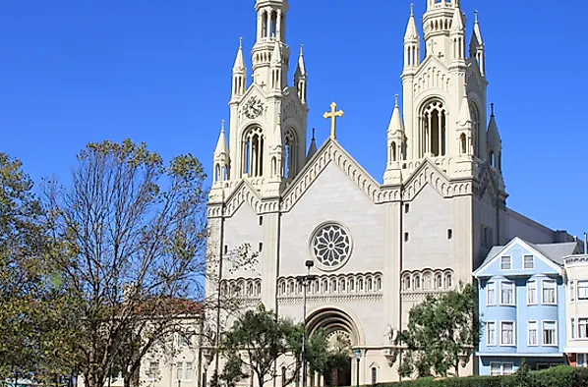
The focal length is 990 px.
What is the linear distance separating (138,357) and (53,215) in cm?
793

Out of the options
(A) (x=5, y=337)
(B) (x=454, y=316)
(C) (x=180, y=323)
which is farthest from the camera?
(B) (x=454, y=316)

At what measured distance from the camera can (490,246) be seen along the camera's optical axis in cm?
7956

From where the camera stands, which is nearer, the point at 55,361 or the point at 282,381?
the point at 55,361

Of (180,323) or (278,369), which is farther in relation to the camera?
(278,369)

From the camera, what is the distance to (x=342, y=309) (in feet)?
262

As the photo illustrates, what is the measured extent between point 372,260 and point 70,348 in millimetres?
40817

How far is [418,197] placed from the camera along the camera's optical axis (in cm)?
7946

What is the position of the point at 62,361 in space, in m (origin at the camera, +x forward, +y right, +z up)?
(42.91, -10.06, -7.33)

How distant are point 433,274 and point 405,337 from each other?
682 centimetres

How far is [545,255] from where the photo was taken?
73168mm

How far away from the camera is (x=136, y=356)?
49385 millimetres

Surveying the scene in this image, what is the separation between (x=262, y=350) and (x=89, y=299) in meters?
26.1

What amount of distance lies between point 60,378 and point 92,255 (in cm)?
599

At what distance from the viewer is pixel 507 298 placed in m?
73.1

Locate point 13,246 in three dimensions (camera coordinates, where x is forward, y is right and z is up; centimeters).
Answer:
(4471, -1276, -239)

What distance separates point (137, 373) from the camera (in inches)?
2165

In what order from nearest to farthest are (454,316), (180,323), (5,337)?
(5,337)
(180,323)
(454,316)

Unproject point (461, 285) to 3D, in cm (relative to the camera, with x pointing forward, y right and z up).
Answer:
(7493, 1252, -687)

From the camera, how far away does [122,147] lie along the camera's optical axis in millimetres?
46534

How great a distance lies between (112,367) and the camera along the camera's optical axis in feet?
155

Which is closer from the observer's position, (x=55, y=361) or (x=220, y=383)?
(x=55, y=361)

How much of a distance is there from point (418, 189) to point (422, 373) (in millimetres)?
16421
